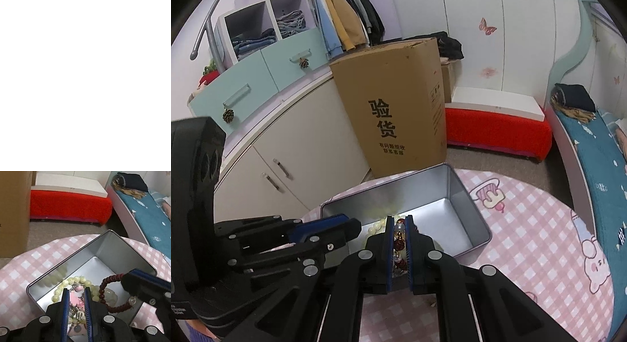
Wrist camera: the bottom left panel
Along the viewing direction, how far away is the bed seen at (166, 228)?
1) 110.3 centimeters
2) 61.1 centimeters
1
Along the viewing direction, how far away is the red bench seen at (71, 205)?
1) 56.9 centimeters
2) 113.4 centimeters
2
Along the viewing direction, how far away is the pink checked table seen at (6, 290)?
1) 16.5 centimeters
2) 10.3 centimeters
1
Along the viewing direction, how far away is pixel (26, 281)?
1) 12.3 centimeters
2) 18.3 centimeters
2
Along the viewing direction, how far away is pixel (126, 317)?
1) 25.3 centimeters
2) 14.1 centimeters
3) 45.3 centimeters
2
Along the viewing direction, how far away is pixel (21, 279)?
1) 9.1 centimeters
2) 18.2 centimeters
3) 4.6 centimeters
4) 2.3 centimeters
2
